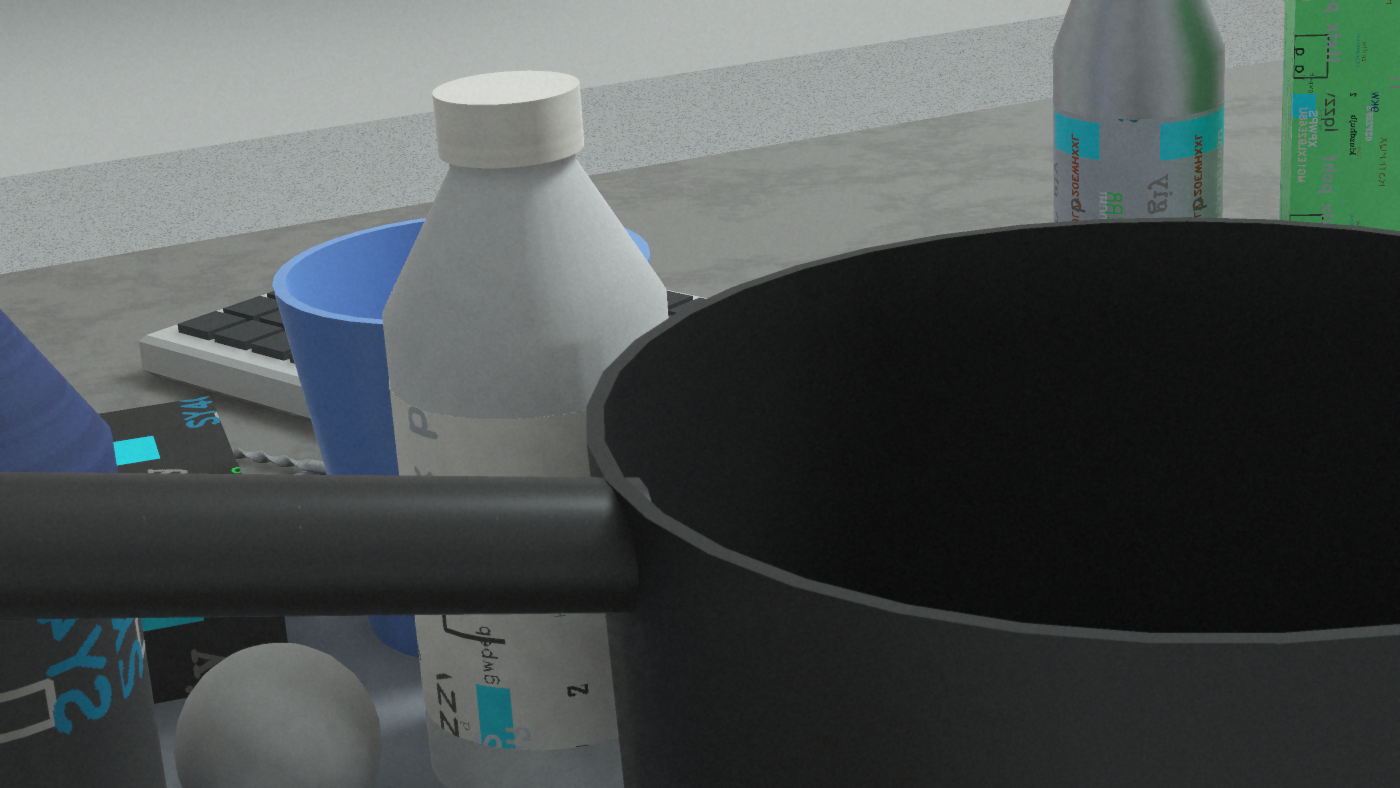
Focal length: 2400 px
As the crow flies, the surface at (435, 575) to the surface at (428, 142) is 186.0 inches.
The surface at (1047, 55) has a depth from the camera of 214.9 inches.
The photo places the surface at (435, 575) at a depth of 14.3 inches.
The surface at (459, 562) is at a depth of 14.4 inches.
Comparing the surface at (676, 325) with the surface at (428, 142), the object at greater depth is the surface at (428, 142).
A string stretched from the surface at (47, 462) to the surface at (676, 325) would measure 4.6 inches.
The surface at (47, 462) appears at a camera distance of 16.3 inches.
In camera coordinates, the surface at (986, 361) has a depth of 19.9 inches.
